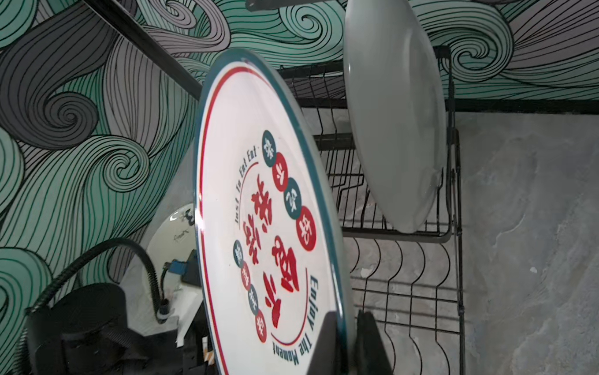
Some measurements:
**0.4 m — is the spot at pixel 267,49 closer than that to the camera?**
no

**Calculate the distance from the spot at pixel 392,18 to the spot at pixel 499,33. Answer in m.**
0.35

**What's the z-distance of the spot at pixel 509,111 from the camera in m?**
0.49

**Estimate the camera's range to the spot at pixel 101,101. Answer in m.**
0.72

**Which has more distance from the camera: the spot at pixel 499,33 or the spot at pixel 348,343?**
spot at pixel 499,33

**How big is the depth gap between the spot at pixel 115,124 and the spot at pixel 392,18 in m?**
0.57

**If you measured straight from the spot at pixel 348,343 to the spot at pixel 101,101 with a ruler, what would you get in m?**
0.81

